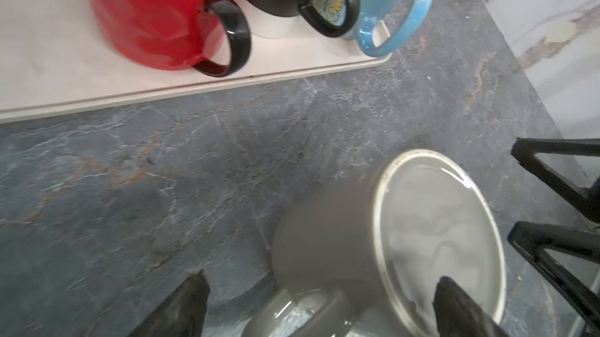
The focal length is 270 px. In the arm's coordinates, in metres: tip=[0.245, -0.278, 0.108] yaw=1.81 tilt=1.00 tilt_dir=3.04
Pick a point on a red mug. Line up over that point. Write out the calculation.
Red mug: pixel (164, 10)
Going straight down, the gripper lands at: (245, 282)
Error right in the image ≈ -0.073 m
Error up in the image ≈ 0.125 m
Image right, in the arm's axes = (cos(yaw), sin(yaw)) = (cos(1.81), sin(1.81)) = (-0.237, 0.972)
Image up, in the arm's axes = (-sin(yaw), cos(yaw)) = (-0.972, -0.237)
Move = error right × image right + error up × image up = -0.073 × (-0.237, 0.972) + 0.125 × (-0.972, -0.237) = (-0.104, -0.101) m
Goal = tip + move = (0.245, -0.278) + (-0.104, -0.101) = (0.141, -0.379) m
Length of the move = √((-0.104)² + (-0.101)²) = 0.145 m
Lined up already (within 0.02 m)? 0.145 ≥ 0.02, so no
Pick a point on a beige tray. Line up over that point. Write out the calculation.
Beige tray: pixel (17, 59)
Going straight down, the gripper lands at: (245, 282)
Error right in the image ≈ -0.146 m
Error up in the image ≈ 0.113 m
Image right, in the arm's axes = (cos(yaw), sin(yaw)) = (cos(1.81), sin(1.81)) = (-0.237, 0.972)
Image up, in the arm's axes = (-sin(yaw), cos(yaw)) = (-0.972, -0.237)
Move = error right × image right + error up × image up = -0.146 × (-0.237, 0.972) + 0.113 × (-0.972, -0.237) = (-0.075, -0.169) m
Goal = tip + move = (0.245, -0.278) + (-0.075, -0.169) = (0.170, -0.447) m
Length of the move = √((-0.075)² + (-0.169)²) = 0.185 m
Lined up already (within 0.02 m)? 0.185 ≥ 0.02, so no
